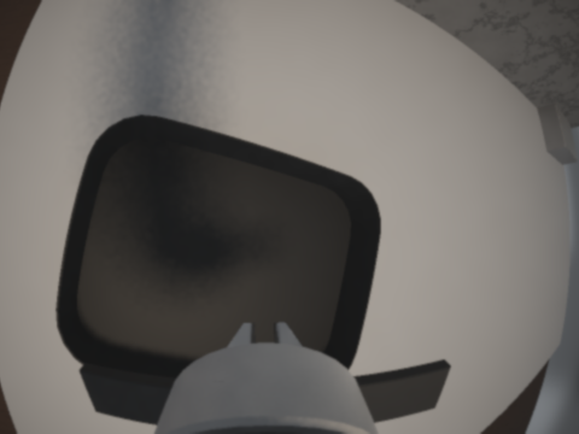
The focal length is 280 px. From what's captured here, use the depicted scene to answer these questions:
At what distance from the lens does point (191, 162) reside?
27.8 cm

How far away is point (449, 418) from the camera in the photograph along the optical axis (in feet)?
1.459

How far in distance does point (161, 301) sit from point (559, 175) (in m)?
1.509

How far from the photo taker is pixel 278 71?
1.085 feet

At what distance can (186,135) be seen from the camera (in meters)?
0.248

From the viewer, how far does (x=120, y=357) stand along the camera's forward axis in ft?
0.728

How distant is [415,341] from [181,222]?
0.387m

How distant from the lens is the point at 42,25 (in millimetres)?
205

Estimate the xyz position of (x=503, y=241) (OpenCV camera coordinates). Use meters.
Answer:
(0.504, 0.057, 0.536)

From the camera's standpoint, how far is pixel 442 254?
1.405 ft

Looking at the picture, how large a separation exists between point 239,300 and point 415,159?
1.098 feet

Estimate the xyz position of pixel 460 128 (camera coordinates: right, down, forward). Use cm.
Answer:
(34.8, -17.6, 48.7)

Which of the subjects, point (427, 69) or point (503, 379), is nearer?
point (427, 69)

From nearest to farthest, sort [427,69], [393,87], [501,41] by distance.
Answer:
[393,87], [427,69], [501,41]

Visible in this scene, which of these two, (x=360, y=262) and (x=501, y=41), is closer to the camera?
(x=360, y=262)

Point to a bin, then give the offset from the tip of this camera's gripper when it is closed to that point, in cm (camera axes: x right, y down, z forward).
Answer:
(210, 250), offset (-6.9, -2.3, 14.7)

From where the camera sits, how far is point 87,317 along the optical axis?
8.76 inches

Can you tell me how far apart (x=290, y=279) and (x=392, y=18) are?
523mm
